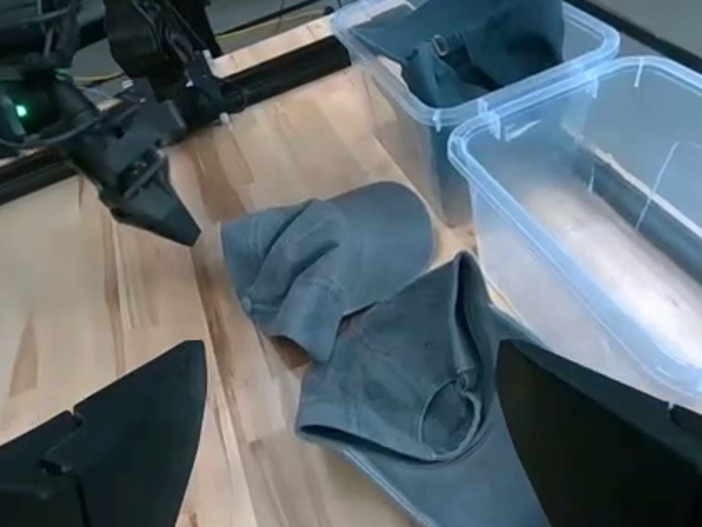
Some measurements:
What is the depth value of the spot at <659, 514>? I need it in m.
approx. 0.068 m

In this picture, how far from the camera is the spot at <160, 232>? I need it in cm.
approx. 50.4 cm

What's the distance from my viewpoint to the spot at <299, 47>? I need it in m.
approx. 0.877 m

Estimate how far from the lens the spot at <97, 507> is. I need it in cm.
approx. 5.9 cm

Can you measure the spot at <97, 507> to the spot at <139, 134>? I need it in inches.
approx. 17.9 in

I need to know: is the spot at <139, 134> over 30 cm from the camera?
yes

